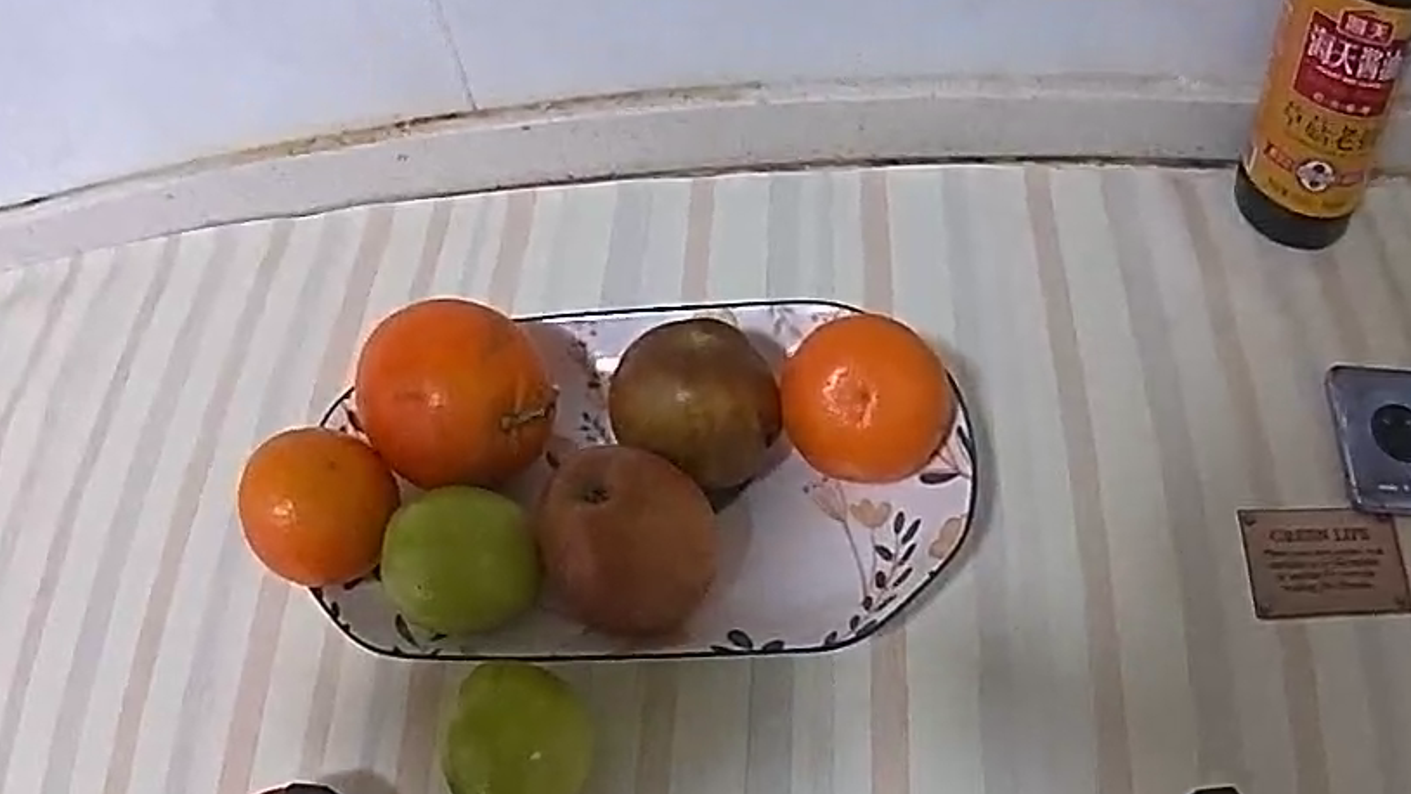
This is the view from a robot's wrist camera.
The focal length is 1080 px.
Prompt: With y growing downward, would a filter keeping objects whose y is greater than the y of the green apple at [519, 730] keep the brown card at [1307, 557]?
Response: no

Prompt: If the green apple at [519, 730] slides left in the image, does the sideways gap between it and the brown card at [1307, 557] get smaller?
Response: no

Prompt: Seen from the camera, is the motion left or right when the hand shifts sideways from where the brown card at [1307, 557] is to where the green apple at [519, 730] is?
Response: left

